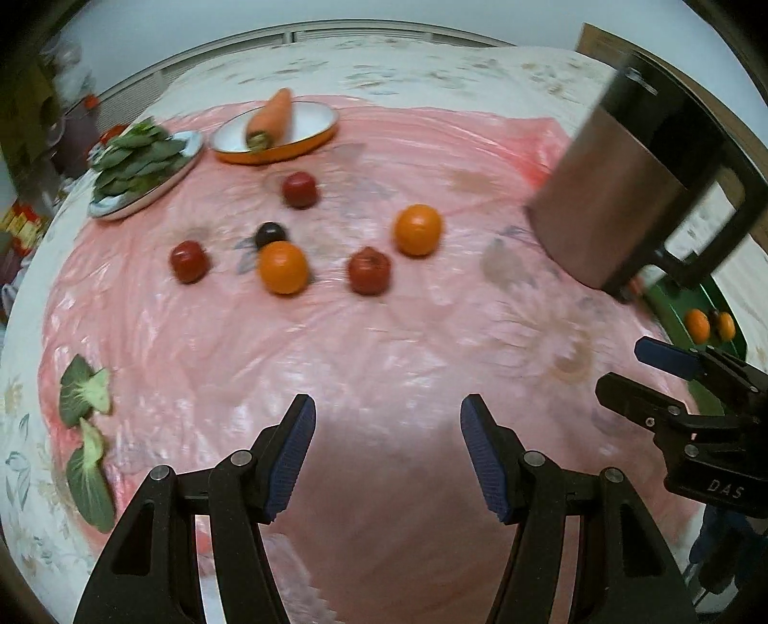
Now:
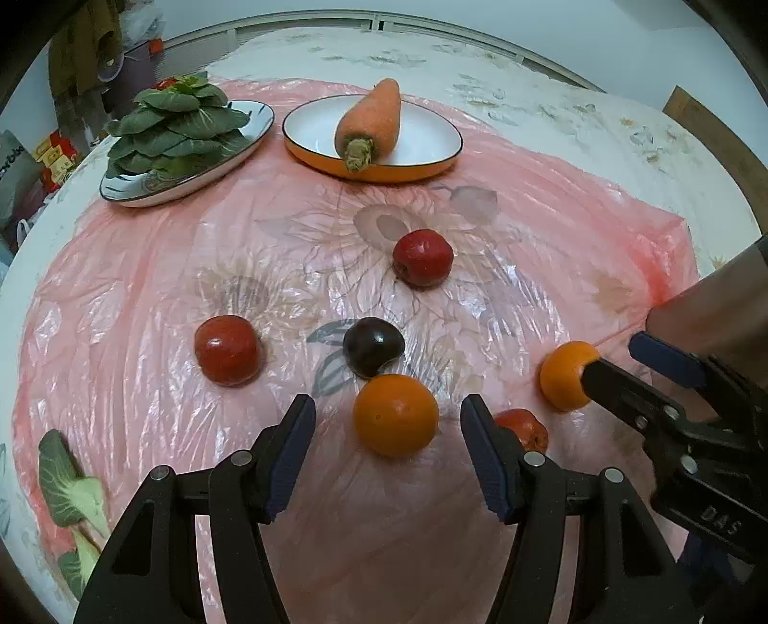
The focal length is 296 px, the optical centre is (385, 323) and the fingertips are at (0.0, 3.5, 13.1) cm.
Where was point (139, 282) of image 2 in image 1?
[131, 250]
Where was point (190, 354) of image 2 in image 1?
[167, 272]
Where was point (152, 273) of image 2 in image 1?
[139, 243]
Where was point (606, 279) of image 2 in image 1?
[465, 175]
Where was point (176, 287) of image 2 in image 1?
[155, 243]
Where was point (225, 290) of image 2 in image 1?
[185, 237]
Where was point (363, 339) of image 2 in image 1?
[263, 234]
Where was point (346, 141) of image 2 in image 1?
[249, 138]
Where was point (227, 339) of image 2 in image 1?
[186, 250]
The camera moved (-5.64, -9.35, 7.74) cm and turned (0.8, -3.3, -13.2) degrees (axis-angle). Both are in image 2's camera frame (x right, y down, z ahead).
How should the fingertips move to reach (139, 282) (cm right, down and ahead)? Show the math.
Match in image 1: (131, 250)
Lens distortion: too large to triangulate
Depth by eye ≈ 13.5 cm
Right of the camera ≈ -15.3 cm
Down from the camera ≈ -2.6 cm
Offset = (right, down, depth) - fingertips = (-15.3, -2.6, 13.5) - (0.0, 3.5, 13.1) = (-15.3, -6.1, 0.4) cm
If I closed now, would that point be between the fingertips? no
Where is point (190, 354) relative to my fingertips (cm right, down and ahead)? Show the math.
Match in image 1: (167, 272)
Lens distortion: too large to triangulate
Depth by eye ≈ 12.6 cm
Right of the camera ≈ -9.9 cm
Down from the camera ≈ 1.5 cm
Offset = (right, down, depth) - fingertips = (-9.9, 1.5, 12.6) - (0.0, 3.5, 13.1) = (-9.9, -2.0, -0.5) cm
If I closed now, would that point be between the fingertips? no
